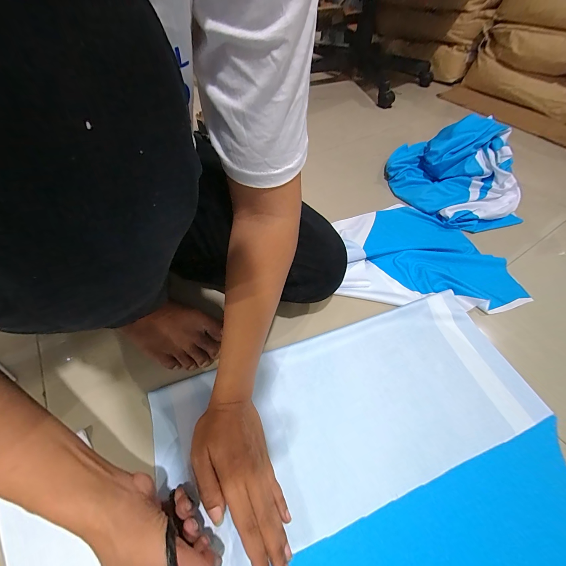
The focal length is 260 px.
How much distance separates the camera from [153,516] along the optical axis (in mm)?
245

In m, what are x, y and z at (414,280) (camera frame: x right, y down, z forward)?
(0.270, -0.006, 0.538)

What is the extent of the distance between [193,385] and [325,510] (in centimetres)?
23.9

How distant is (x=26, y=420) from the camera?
0.247 metres

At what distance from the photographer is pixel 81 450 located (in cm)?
25.9

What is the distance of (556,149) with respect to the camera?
88.6 cm

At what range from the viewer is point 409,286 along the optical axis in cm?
53.1

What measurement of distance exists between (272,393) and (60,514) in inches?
9.87

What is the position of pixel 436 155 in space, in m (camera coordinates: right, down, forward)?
(0.392, -0.326, 0.670)

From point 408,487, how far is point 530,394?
25.3 centimetres

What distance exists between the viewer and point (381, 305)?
0.505 meters

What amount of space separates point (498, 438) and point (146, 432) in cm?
49.9

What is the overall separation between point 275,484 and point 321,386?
0.142 m

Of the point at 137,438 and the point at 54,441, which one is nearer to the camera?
the point at 54,441

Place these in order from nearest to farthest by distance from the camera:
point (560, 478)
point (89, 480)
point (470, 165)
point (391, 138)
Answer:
point (89, 480)
point (560, 478)
point (470, 165)
point (391, 138)

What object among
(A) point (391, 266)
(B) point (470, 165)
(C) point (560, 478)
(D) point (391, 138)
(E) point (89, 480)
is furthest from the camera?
(D) point (391, 138)

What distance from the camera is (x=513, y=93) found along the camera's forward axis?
97.4 centimetres

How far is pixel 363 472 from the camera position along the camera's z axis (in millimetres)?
349

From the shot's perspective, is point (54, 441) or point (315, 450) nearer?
point (54, 441)

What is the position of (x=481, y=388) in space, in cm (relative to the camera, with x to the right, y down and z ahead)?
(31.4, 16.8, 41.5)

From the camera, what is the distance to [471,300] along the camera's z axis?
19.93 inches

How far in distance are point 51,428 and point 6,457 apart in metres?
0.033

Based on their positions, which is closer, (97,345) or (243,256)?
(243,256)
